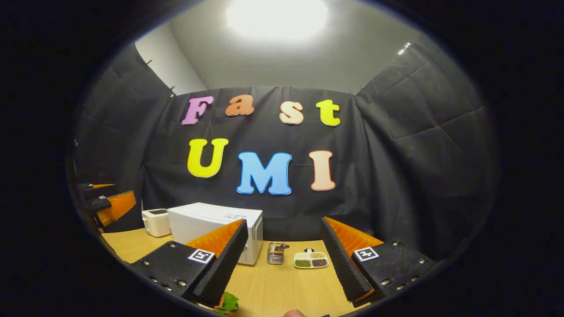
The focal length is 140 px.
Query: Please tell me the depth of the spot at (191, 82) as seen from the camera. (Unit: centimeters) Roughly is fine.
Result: 175 centimeters
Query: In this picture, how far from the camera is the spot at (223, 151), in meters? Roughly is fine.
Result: 0.90 meters
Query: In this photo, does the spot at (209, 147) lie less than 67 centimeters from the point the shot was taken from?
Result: No
